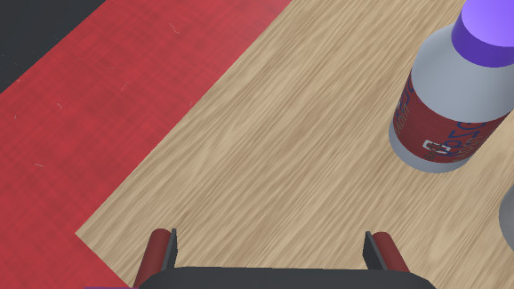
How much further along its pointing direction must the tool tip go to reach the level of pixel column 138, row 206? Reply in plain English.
Along the gripper's pointing direction, pixel column 138, row 206 lies ahead of the fingertips by 108 millimeters.
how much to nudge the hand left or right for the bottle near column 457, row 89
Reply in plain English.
To line the gripper up with the bottle near column 457, row 89, it needs to move 83 millimeters right.
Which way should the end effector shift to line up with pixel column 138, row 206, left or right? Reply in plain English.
Relative to the end effector, pixel column 138, row 206 falls on the left.
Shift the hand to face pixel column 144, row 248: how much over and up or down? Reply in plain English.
The lateral and vertical move bringing the gripper in line with pixel column 144, row 248 is 68 millimeters left and 69 millimeters down.
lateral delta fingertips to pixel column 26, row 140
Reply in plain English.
Relative to the jaws, the side-to-side position of pixel column 26, row 140 is 166 millimeters left.
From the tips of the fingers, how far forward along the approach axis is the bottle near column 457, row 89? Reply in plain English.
Along the tool axis, the bottle near column 457, row 89 sits beyond the tool tip by 60 millimeters.
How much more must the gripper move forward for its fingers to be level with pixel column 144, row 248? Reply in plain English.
The forward distance from the fingertips along the tool axis to pixel column 144, row 248 is 88 millimeters.
